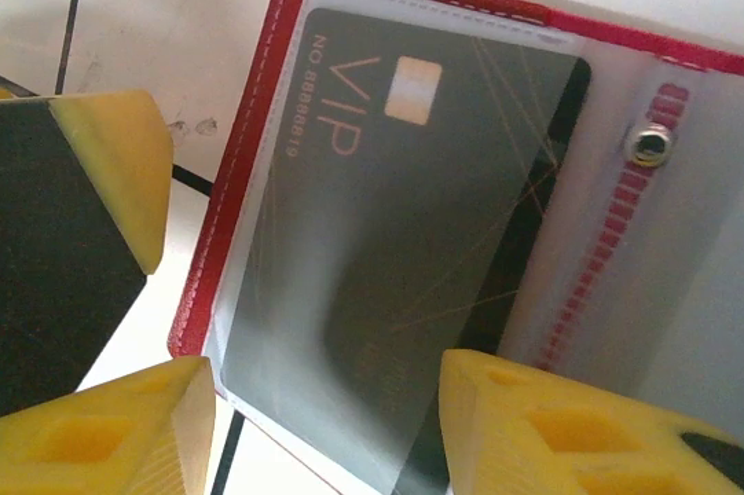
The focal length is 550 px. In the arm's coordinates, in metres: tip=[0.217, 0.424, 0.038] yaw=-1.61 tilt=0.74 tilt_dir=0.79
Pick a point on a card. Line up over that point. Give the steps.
Card: pixel (410, 217)
Going straight down, the gripper lands at: (350, 368)
Gap right in the image ≈ 0.011 m
Gap up in the image ≈ 0.027 m
Image right, in the arm's axes = (cos(yaw), sin(yaw)) = (cos(-1.61), sin(-1.61)) = (-0.039, -0.999)
Image up, in the arm's axes = (-sin(yaw), cos(yaw)) = (0.999, -0.039)
Move = gap right × image right + gap up × image up = 0.011 × (-0.039, -0.999) + 0.027 × (0.999, -0.039) = (0.027, -0.012) m
Target = tip + move = (0.217, 0.424) + (0.027, -0.012) = (0.244, 0.412) m
Length of the move = √(0.027² + (-0.012)²) = 0.030 m
Lined up to begin with (within 0.02 m)? 0.030 ≥ 0.02, so no
